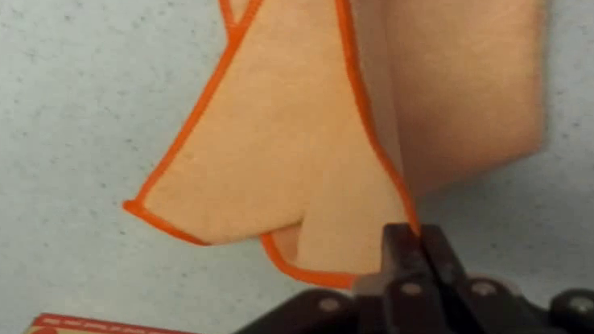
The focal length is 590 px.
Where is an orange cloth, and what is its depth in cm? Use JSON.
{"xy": [413, 110], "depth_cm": 26.4}
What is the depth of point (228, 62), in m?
0.262
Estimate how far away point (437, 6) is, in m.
0.247
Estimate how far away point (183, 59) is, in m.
0.274
